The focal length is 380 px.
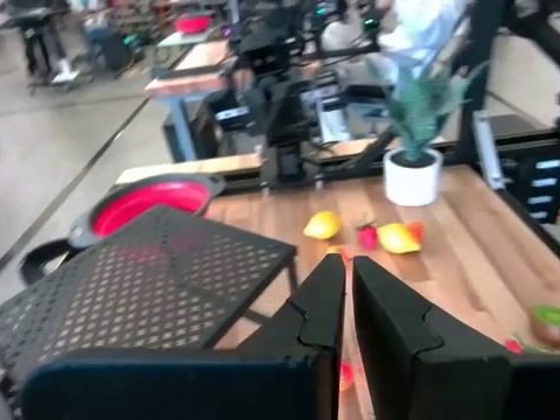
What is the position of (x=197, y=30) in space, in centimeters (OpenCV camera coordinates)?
(-44.1, -97.1, 209.6)

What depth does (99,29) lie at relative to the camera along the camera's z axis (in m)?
5.244

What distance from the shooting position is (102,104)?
16.168 ft

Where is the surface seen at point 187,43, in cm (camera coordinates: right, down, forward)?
(-47.2, -85.5, 199.4)

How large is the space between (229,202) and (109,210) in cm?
21.6

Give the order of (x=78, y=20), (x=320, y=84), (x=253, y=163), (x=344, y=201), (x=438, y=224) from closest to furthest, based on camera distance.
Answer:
(x=320, y=84) → (x=438, y=224) → (x=344, y=201) → (x=253, y=163) → (x=78, y=20)

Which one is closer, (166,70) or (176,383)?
(176,383)

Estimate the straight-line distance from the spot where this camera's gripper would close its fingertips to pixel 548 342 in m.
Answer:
0.400

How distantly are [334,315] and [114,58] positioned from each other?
20.218 feet

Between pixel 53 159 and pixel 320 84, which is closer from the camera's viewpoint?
pixel 320 84

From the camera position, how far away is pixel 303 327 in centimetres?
6.5

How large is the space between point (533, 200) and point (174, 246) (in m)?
0.792

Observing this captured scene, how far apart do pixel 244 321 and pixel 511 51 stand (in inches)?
161.24

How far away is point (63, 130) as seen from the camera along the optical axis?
14.103 feet

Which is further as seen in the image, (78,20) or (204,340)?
(78,20)

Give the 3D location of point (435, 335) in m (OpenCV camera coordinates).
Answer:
(0.026, 0.021, 0.060)

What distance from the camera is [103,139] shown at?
3.883 m

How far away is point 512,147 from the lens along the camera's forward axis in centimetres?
75.9

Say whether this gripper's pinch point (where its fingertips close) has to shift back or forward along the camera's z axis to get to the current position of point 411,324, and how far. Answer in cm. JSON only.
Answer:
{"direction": "back", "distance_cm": 4.4}

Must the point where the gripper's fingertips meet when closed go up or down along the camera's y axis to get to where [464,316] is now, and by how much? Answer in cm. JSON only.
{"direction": "down", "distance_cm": 11.2}

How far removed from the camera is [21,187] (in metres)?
3.224

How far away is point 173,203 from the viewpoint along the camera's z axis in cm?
70.6

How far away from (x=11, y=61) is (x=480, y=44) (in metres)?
6.956

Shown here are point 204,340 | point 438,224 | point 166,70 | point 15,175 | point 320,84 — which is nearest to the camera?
point 204,340

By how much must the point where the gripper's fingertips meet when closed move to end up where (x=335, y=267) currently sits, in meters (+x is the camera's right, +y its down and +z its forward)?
(-0.006, -0.005, -0.013)

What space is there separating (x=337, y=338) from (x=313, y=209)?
0.645 metres

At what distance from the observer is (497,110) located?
3.233m
